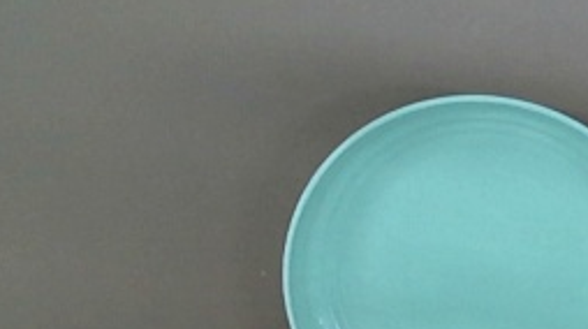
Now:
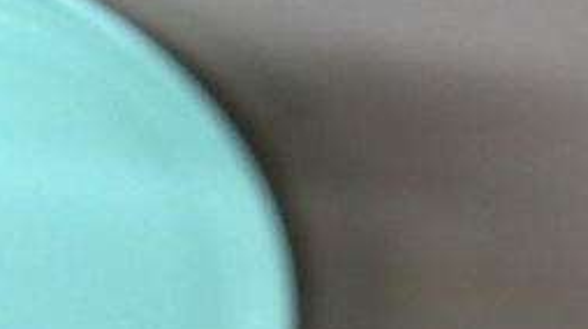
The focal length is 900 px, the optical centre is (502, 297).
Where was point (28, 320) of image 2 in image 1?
[514, 302]
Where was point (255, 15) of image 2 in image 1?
out of view
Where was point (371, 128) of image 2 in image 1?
out of view
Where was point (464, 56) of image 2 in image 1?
out of view
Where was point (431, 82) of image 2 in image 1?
out of view
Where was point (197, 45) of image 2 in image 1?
out of view
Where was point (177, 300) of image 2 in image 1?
out of view
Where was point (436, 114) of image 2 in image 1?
out of view
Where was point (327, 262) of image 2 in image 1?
out of view
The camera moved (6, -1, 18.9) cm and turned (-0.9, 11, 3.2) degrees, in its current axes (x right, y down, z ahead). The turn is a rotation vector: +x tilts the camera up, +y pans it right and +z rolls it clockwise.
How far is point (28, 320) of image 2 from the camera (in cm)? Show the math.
Match in image 1: (514, 302)
Lens distortion: small
With the camera's turn undone = (514, 302) rotated by (0.9, -11, -3.2) degrees = (339, 292)
Disparity in x = 339 - 28 = 311 px
Pixels from centre = 339 - 502 = -163 px
Depth = (focal length * move right - pixels from centre * move ahead) / disparity = (900 * 6 - (-163) * 18.9) / 311 = (5400 - (-3080.7)) / 311 = 8480.7 / 311 = 27.3 cm
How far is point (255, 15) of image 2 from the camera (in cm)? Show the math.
Match in image 1: out of view, so can't triangulate
Depth by eye ~ 25.2 cm
